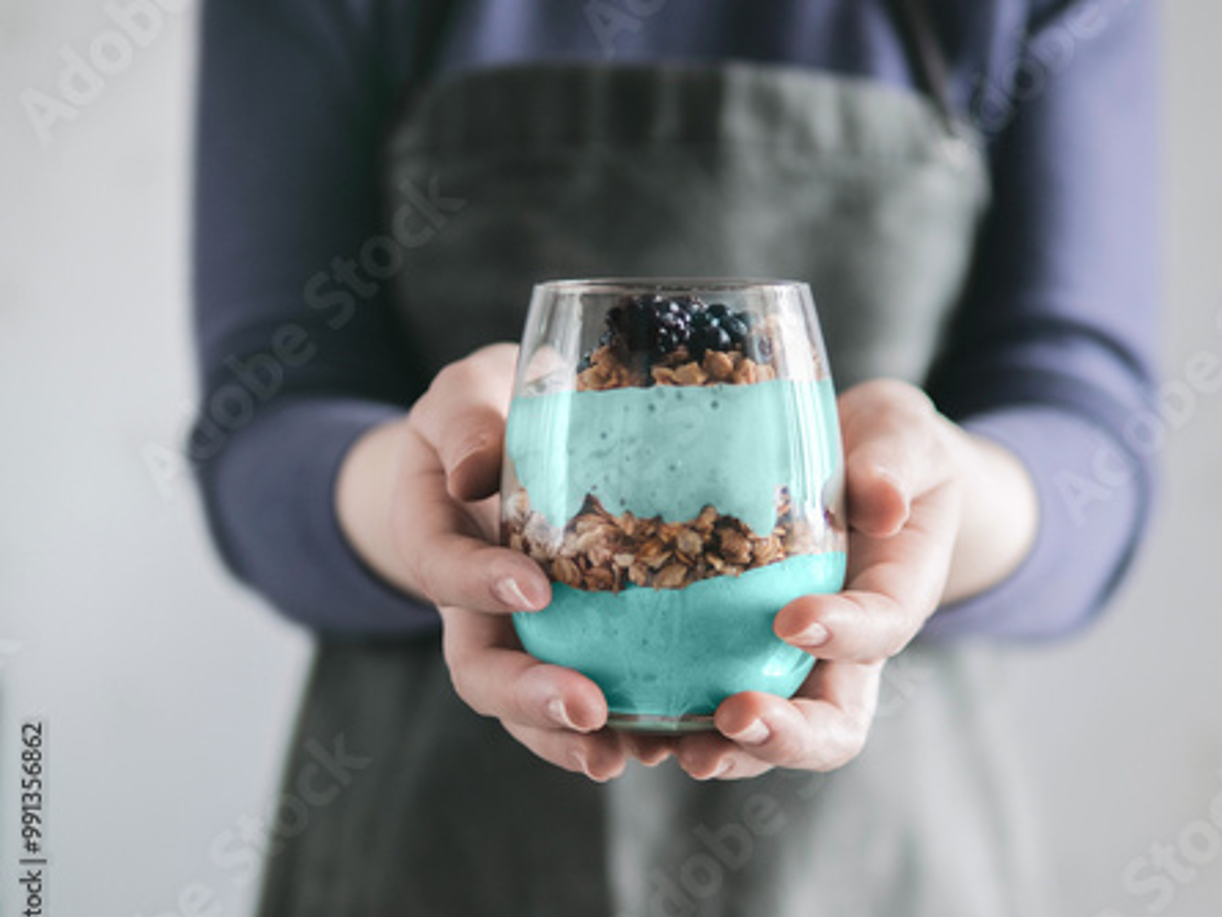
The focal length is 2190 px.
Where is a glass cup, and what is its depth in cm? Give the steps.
Location: (671, 490)
Endpoints: (671, 281), (676, 731)
Apparent size = sqrt((676 - 671)^2 + (731 - 281)^2) = 450 px
Real size ≈ 11.5 cm
Distance = focal length * real size / apparent size = 2190 * 11.5 / 450 = 56.0 cm
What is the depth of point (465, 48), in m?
0.794
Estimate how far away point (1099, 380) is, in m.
0.796
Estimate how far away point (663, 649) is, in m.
0.563
